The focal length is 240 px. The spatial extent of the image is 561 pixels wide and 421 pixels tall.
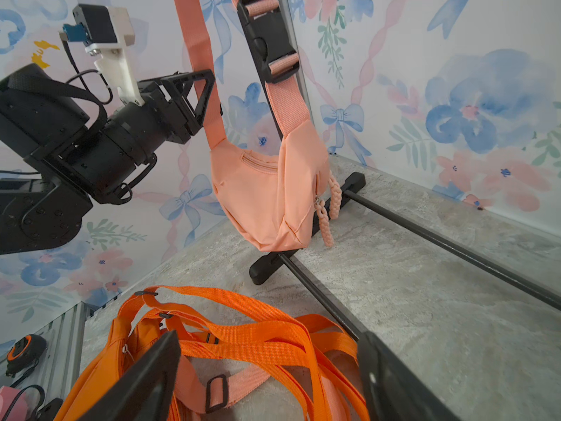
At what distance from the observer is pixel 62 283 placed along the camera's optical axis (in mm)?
528

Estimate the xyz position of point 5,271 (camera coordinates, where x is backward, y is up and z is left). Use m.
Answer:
(-0.465, -0.118, 0.570)

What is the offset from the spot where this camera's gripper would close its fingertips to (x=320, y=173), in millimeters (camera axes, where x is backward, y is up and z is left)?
(-171, 90, -47)

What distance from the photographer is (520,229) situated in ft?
1.21

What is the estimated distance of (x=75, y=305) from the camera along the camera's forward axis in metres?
0.56

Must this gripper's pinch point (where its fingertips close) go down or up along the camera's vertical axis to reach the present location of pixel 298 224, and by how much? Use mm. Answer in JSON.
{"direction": "up", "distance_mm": 36}

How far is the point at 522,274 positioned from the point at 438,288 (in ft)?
0.34

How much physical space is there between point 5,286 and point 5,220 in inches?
17.75

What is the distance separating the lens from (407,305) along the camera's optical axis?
0.34m

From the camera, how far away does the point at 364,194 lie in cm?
51.5

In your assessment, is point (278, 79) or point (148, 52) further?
point (148, 52)

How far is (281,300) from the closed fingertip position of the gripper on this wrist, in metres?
0.32

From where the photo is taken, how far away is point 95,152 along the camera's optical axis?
0.802 ft

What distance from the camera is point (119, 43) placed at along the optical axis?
0.24 meters

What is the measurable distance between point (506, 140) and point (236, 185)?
1.343ft

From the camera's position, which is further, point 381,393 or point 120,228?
point 120,228

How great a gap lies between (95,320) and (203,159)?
41.8 cm

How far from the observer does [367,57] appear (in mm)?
442

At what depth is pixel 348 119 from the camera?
0.56 m

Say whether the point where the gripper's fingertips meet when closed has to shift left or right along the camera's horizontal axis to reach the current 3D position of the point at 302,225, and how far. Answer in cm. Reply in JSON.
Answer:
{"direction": "right", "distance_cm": 2.7}

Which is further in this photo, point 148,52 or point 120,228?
point 120,228

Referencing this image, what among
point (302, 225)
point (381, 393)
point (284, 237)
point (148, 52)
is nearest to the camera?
point (381, 393)

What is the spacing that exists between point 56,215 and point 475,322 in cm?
49.1

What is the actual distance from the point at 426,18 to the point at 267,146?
418mm

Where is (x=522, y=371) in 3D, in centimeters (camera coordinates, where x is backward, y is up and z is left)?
(-26.2, -16.0, -26.0)

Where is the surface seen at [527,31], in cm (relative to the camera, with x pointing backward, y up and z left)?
(-27.6, 18.7, -27.7)

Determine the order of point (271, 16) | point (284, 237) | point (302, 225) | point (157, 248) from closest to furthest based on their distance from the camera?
1. point (271, 16)
2. point (302, 225)
3. point (284, 237)
4. point (157, 248)
